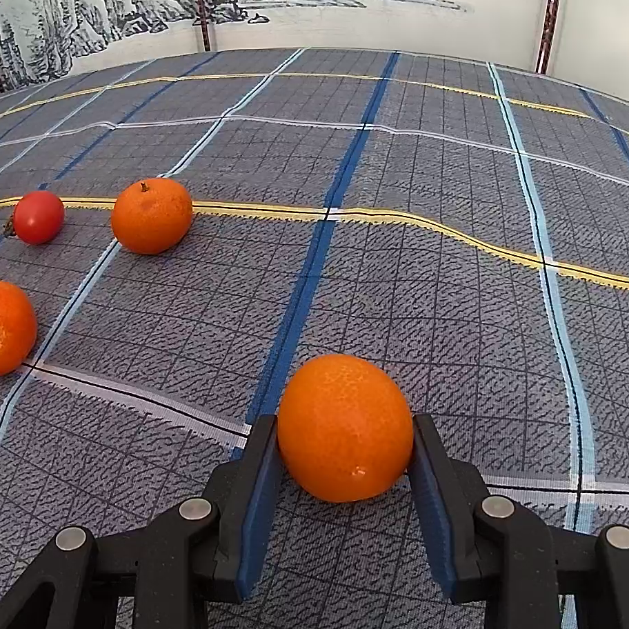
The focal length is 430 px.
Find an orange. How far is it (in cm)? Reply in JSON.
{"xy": [343, 419], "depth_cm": 9.8}
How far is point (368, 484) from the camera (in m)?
0.097
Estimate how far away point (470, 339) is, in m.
0.150
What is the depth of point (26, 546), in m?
0.098
